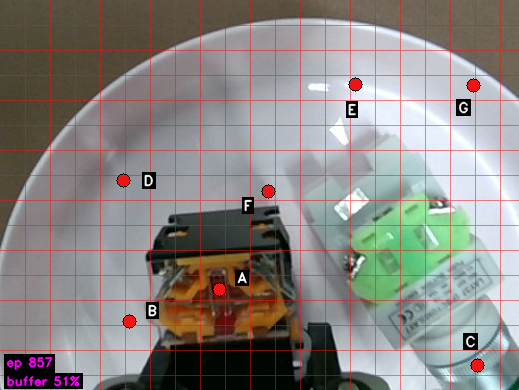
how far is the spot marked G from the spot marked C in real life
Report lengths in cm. They're about 7.8 cm apart.
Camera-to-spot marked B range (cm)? Approximately 16.3 cm.
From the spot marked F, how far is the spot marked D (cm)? Best guess: 4.4 cm.
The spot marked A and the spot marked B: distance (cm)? Roughly 5.5 cm.
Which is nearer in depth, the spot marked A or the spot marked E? The nearer one is the spot marked A.
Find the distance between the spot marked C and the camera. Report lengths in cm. 13.7 cm, roughly.
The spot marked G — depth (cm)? That's 13.5 cm.
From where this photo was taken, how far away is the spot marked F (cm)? 15.4 cm or so.
